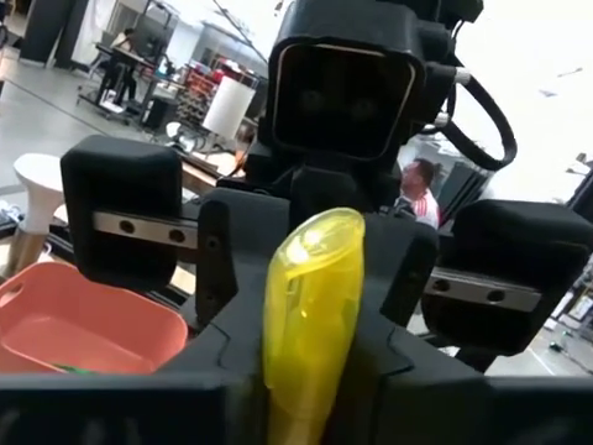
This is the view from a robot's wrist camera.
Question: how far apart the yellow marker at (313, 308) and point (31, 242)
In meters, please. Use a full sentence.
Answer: Taking depth into account, the yellow marker at (313, 308) and point (31, 242) are 0.577 m apart.

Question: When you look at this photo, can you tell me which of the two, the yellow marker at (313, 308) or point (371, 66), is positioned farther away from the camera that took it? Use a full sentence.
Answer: Of the yellow marker at (313, 308) and point (371, 66), the more remote from the camera is point (371, 66).

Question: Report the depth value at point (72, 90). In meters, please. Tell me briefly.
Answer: Point (72, 90) is at a depth of 5.016 m.

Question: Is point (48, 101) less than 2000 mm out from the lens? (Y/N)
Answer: N

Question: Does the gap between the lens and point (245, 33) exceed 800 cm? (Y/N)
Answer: N

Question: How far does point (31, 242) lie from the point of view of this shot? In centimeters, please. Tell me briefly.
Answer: The z-distance from the camera to point (31, 242) is 51.4 cm.

